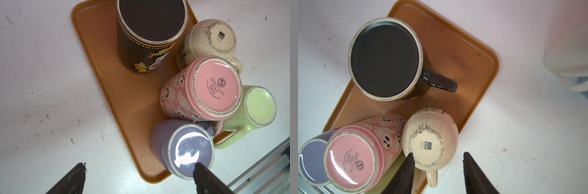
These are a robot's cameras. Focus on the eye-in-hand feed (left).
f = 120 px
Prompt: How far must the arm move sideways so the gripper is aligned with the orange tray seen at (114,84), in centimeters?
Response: 4.9 cm left

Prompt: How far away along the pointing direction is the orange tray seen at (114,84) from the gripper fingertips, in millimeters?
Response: 187 mm

